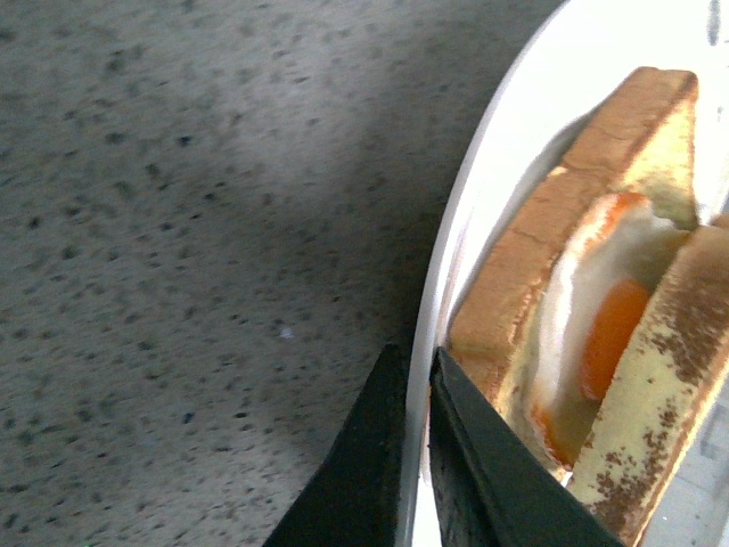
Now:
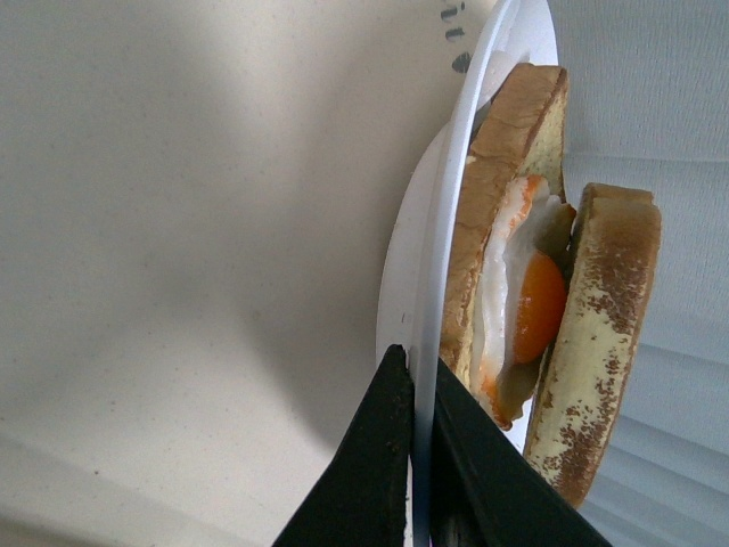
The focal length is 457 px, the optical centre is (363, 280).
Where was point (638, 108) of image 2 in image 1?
out of view
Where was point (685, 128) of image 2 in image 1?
out of view
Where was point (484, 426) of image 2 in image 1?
on the gripper
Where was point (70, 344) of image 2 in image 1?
out of view
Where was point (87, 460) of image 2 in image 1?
out of view
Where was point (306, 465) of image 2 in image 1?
out of view
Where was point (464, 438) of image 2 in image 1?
on the gripper
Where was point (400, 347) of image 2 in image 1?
on the gripper
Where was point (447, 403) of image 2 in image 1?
on the gripper
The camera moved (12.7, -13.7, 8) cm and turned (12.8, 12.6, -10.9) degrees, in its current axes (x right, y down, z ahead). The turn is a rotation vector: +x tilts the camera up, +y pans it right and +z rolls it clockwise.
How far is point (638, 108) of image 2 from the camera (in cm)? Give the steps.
Same point in image 1: out of view, so can't triangulate
Depth by eye: about 21.4 cm
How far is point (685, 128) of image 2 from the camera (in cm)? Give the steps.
Same point in image 1: out of view, so can't triangulate
Depth by eye: about 20.8 cm
